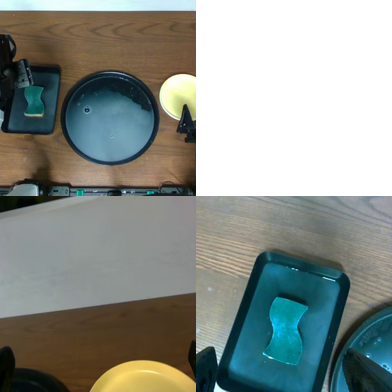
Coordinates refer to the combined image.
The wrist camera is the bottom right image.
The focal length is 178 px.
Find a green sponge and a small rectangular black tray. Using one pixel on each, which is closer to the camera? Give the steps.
Green sponge: pixel (285, 329), depth ≈ 33.0 cm
Small rectangular black tray: pixel (333, 284), depth ≈ 37.0 cm
Depths: 33.0 < 37.0
Closer to the camera: green sponge
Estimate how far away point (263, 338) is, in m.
0.36
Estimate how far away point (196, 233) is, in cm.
41.4
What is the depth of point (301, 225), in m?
0.40
